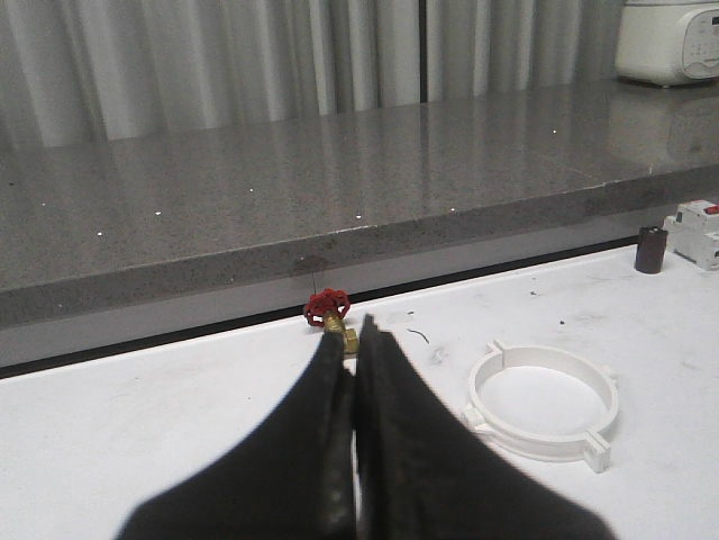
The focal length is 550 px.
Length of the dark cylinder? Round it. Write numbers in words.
Six centimetres.
